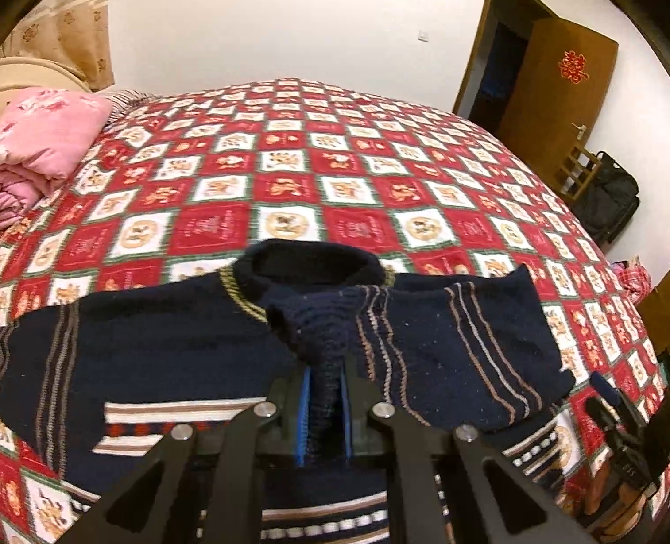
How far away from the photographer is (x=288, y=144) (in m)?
0.453

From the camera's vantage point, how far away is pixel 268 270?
0.234 metres

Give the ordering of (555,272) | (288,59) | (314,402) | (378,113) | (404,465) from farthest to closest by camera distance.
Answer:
(288,59), (378,113), (555,272), (314,402), (404,465)

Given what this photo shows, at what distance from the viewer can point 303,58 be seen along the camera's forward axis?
48.66 inches

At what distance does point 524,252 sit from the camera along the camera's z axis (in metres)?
0.354

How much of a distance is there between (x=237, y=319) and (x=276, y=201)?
0.571ft

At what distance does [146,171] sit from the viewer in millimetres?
350

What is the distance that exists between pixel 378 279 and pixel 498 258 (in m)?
0.211

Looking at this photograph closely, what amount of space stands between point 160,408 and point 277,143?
0.452 m

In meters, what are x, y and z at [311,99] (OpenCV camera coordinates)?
(-0.065, -0.533, 0.715)

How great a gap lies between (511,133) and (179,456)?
9.809 feet

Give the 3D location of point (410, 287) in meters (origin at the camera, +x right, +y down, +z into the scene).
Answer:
(0.075, 0.015, 0.261)

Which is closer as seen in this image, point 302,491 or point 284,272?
point 302,491

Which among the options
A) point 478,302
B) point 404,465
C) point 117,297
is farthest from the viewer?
point 478,302

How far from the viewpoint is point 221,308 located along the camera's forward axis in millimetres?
212

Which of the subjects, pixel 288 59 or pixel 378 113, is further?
pixel 288 59

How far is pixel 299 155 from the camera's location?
428mm

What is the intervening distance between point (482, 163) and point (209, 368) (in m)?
0.715

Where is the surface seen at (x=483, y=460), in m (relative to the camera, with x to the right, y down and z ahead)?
(0.041, 0.050, 0.052)

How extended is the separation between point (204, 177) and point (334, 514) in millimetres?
419

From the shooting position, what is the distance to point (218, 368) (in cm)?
18.3

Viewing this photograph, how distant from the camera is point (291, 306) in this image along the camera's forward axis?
121mm

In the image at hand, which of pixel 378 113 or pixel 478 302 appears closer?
pixel 478 302
